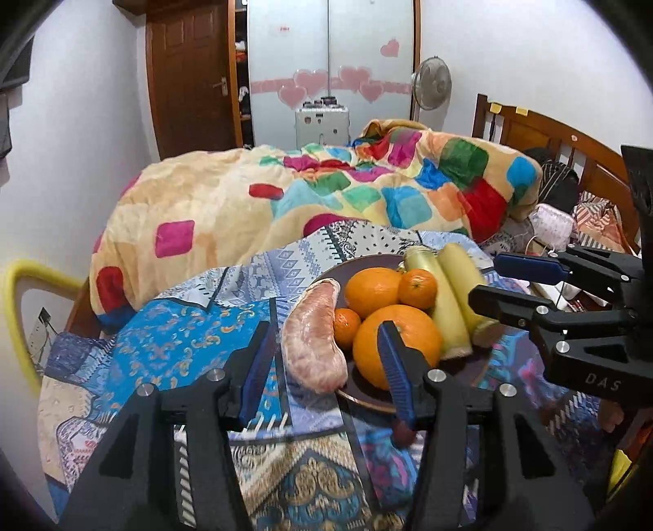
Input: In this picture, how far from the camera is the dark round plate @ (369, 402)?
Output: 162 mm.
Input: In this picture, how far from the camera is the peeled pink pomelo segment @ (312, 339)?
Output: 185 mm.
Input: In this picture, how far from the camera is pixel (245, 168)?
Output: 695 mm.
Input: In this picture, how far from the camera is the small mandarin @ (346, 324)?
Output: 199 mm.
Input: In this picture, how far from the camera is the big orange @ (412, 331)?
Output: 161 mm.
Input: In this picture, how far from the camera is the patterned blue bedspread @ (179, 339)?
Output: 224 mm.
